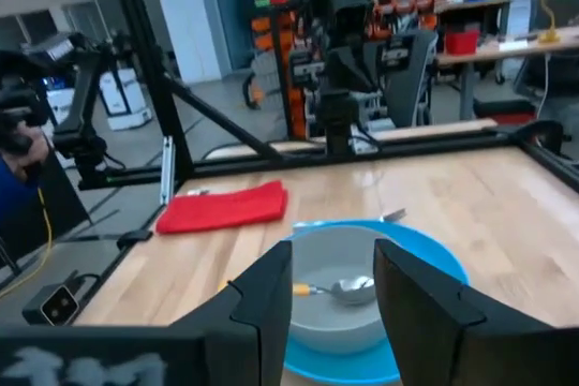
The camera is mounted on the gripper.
In the end effector's frame, what displacement reaches the plate at pixel (x=367, y=368) in inches? Roughly is fine.
Answer:
right: 2, down: 8, forward: 6
The distance from the gripper fingertips to the spoon at pixel (x=353, y=291) is what in inches? Roughly is fine.
Answer:
13
What translation of the gripper, in its own frame, lands the fingertips on the bowl at pixel (x=341, y=338) in inches? Roughly is fine.
Answer:
right: 1, down: 7, forward: 6
